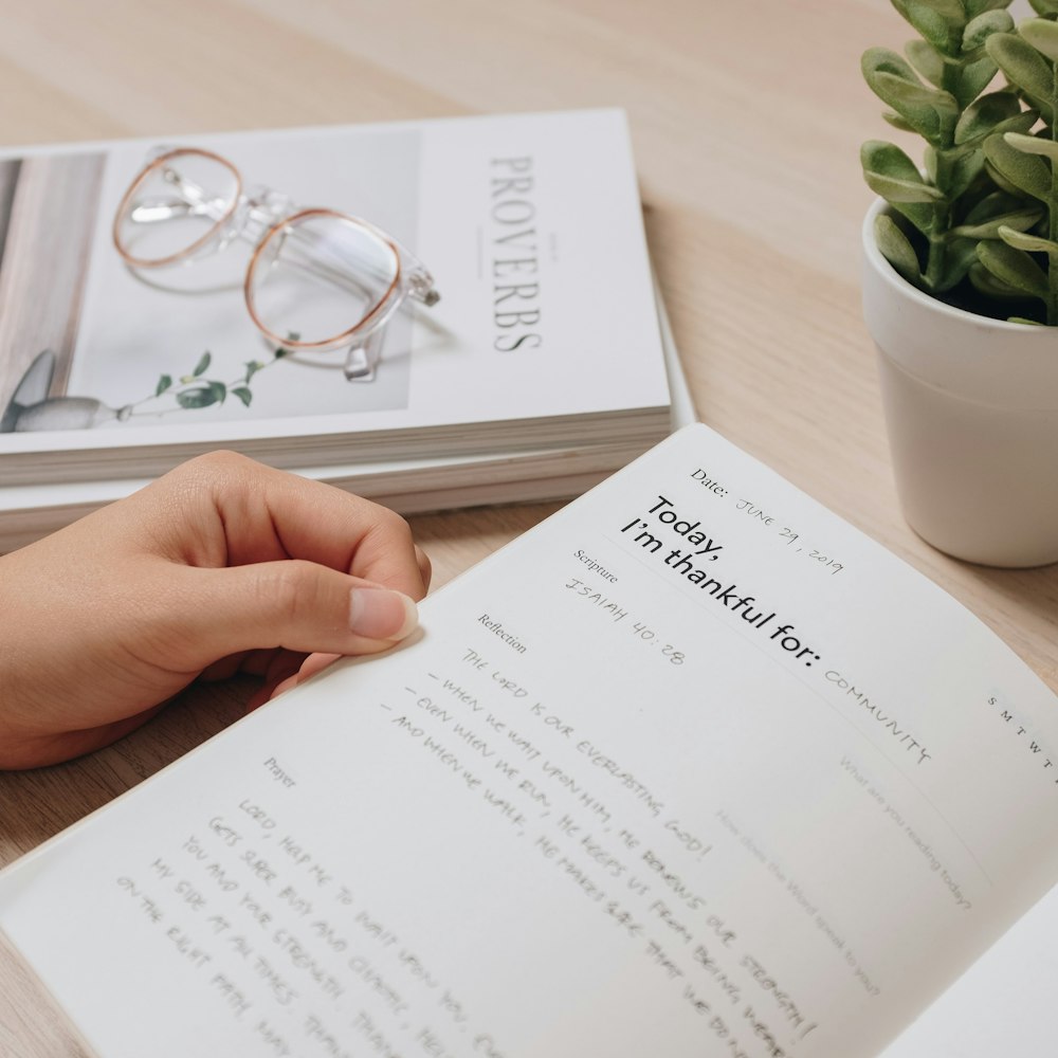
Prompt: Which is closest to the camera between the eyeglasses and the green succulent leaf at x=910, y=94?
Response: green succulent leaf

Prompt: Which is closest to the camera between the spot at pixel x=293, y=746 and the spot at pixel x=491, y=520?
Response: spot at pixel x=293, y=746

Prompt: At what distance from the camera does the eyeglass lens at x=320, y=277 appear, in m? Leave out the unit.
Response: 0.661

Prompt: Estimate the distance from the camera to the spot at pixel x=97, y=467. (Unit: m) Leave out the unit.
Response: 0.600

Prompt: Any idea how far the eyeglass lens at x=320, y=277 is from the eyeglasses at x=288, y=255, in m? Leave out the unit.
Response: 0.019

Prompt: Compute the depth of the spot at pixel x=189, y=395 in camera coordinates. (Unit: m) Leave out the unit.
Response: 0.615

